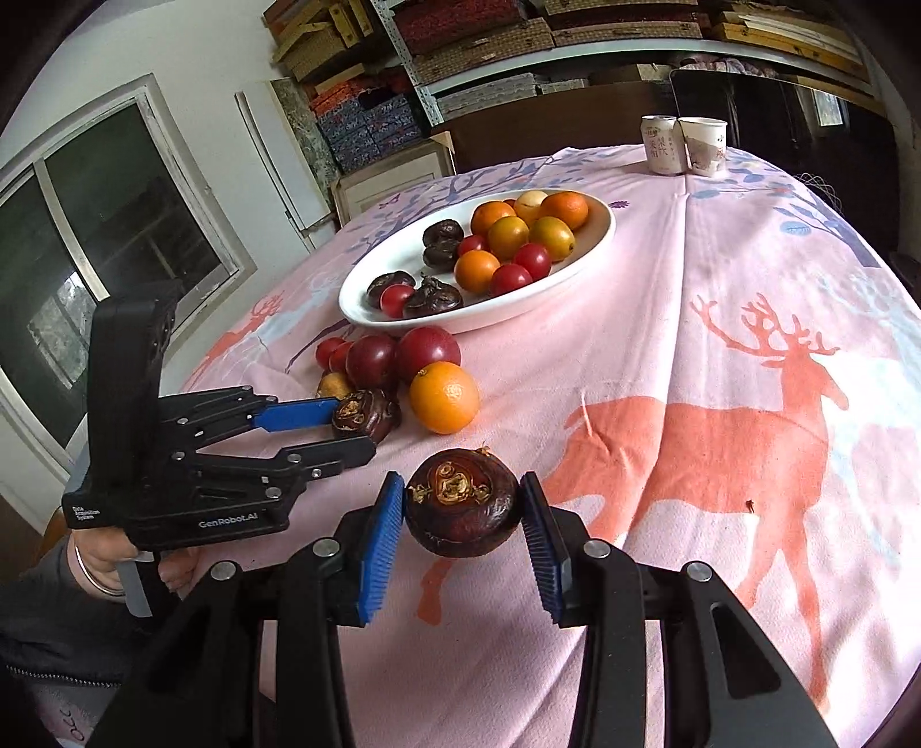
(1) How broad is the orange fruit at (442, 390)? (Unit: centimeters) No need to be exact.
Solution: 4 centimeters
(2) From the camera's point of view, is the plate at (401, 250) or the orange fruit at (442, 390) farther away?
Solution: The plate
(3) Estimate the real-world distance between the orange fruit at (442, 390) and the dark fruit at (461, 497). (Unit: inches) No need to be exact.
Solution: 3 inches
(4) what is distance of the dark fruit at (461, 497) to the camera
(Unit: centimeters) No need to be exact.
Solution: 11 centimeters
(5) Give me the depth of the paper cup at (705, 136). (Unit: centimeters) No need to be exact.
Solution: 29 centimeters
